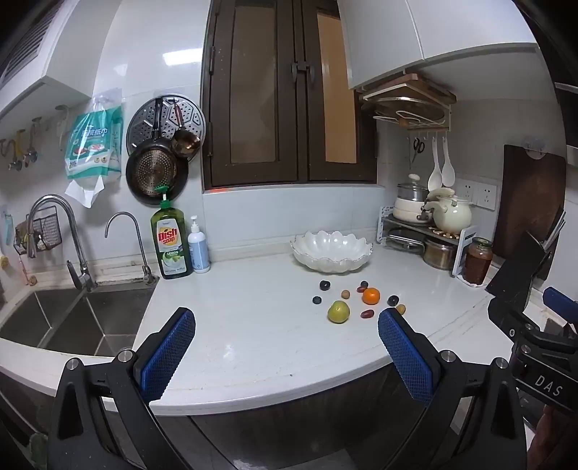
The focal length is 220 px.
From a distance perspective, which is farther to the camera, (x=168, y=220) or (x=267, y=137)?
(x=267, y=137)

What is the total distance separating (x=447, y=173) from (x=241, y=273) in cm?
83.0

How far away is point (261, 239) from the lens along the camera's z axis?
2.738 feet

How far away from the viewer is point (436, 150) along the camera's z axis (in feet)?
2.13

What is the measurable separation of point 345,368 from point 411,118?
2.577 ft

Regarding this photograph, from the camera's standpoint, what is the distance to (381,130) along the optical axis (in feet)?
2.83

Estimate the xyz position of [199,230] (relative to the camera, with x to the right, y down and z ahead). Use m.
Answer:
(-0.283, -0.046, 0.681)

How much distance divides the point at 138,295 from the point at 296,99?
926 mm

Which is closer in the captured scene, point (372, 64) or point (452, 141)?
point (372, 64)

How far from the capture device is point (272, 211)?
0.81 meters

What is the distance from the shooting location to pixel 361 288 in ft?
1.89

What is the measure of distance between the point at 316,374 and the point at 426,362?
32.0cm

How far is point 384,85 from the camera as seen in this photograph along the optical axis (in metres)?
0.56

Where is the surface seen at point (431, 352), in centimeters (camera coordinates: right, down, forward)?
(5.9, 4.4, 6.8)

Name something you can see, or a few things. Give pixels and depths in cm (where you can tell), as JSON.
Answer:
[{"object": "green apple-like fruit", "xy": [339, 311], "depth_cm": 44.9}, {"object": "sink", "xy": [72, 318]}, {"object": "empty white scalloped bowl", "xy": [331, 250], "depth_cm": 84.1}, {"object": "pump bottle", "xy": [198, 246], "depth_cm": 66.7}, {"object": "dish soap bottle", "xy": [170, 242], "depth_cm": 62.0}, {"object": "white counter", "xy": [253, 325], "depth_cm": 45.8}]

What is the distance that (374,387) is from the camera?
1.385 ft

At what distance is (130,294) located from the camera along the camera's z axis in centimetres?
60.7

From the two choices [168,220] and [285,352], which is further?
[168,220]
